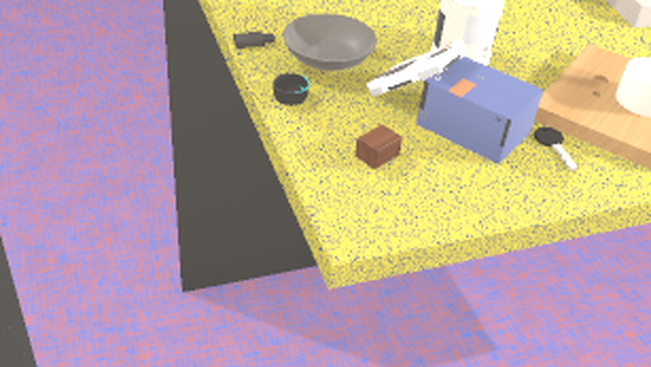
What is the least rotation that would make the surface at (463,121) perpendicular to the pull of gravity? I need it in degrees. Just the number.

90

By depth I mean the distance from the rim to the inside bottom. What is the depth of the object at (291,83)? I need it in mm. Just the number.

11

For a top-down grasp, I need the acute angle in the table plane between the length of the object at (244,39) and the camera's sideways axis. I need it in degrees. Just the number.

18

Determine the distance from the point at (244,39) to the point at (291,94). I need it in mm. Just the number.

113

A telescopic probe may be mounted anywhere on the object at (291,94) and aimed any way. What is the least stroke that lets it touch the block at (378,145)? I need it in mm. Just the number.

86

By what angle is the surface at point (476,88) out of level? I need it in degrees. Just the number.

0

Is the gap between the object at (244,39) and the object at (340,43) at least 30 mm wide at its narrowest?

Nope

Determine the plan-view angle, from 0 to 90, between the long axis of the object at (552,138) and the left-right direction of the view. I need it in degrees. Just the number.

84

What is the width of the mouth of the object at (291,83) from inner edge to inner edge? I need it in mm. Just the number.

32

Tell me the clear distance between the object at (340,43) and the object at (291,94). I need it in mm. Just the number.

18

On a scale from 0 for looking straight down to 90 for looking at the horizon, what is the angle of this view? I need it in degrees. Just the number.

49

